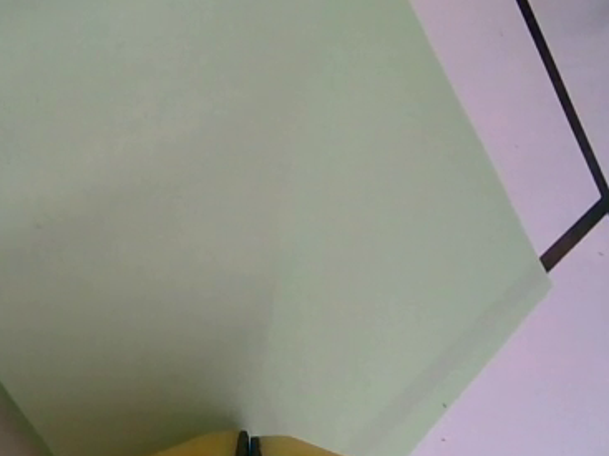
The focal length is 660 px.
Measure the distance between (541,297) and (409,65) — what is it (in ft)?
0.18

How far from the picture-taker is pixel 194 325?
0.10m

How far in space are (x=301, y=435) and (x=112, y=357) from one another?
3.4 centimetres

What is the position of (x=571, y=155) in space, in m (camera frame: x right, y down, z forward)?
(0.059, -0.016, 0.151)

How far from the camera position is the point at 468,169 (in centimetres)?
13.2

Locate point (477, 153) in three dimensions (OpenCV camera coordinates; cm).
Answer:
(3.4, -1.5, 13.4)

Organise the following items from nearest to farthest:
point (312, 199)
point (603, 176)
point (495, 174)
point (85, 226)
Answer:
point (85, 226), point (312, 199), point (495, 174), point (603, 176)

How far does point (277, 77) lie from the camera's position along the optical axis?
10.8 centimetres

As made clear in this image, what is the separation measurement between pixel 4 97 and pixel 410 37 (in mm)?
76

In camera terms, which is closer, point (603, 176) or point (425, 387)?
point (425, 387)

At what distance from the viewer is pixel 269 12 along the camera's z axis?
108mm

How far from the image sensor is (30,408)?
0.08 m

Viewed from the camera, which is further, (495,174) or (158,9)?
(495,174)

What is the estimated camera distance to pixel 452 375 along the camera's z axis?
0.404 ft

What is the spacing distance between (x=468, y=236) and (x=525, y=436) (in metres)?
0.04

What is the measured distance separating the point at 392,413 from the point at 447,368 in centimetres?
1.5

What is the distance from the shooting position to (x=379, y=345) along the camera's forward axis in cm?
11.4

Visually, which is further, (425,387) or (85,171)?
(425,387)

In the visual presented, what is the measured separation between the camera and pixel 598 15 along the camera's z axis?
16.4 cm

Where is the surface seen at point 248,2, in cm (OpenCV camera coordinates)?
(-0.9, -3.7, 10.6)

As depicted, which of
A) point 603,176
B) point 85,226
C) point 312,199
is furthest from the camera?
point 603,176

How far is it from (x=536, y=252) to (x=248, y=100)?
7.2cm

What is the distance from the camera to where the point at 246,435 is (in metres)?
0.09
